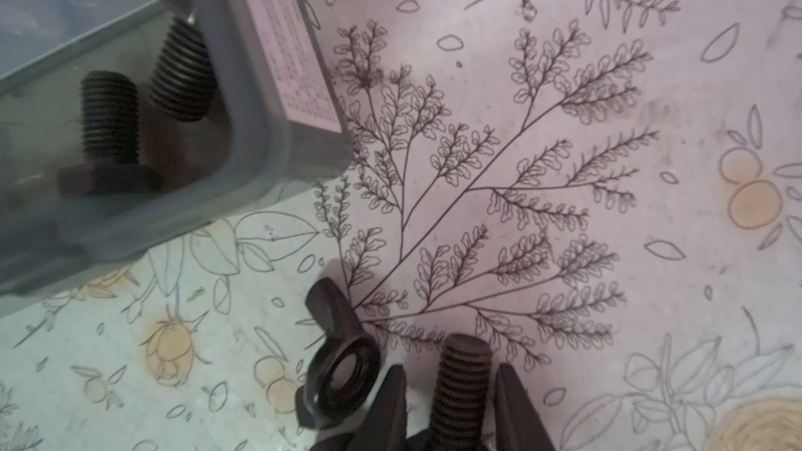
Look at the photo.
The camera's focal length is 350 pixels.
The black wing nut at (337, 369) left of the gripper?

yes

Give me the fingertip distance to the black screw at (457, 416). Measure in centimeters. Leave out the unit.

0.7

